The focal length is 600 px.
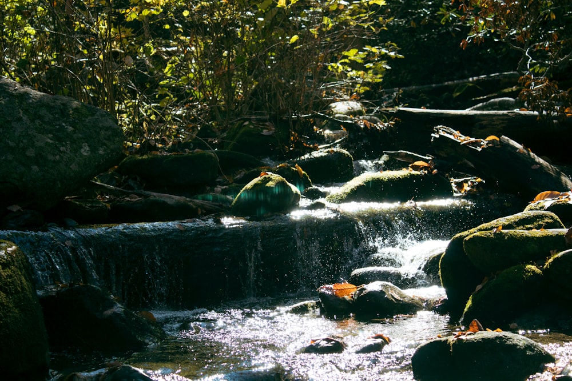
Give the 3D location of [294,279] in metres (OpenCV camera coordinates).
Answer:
(0.10, 0.97, 6.62)

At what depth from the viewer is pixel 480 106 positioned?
13.1m

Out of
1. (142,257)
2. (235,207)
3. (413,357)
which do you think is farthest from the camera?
(235,207)

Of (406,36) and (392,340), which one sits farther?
(406,36)

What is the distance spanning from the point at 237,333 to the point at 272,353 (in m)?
0.67

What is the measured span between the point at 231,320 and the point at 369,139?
19.3 ft

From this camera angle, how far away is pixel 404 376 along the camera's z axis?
3805 mm

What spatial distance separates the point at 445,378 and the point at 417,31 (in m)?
15.1

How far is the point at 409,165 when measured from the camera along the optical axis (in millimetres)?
9703

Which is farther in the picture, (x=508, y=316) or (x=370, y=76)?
(x=370, y=76)

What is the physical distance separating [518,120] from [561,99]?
0.84 metres

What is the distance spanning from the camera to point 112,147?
638cm

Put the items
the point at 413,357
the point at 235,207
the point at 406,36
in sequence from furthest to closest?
the point at 406,36 → the point at 235,207 → the point at 413,357

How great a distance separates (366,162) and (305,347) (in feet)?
20.0

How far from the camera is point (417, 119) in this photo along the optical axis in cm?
1019

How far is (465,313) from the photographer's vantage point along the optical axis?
4875mm

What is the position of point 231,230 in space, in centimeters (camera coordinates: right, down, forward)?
(-58, 43, 648)

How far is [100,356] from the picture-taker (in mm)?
4254

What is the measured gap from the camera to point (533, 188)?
8.05 meters

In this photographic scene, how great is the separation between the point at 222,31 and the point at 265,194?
3.51 meters

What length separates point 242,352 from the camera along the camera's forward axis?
439cm

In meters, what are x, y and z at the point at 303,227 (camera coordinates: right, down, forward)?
(0.20, 0.42, 6.84)

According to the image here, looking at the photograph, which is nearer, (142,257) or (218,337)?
(218,337)
